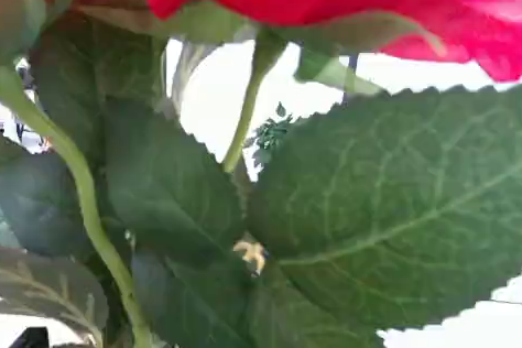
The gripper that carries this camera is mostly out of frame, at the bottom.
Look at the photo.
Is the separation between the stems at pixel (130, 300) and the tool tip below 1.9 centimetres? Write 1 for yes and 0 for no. 0
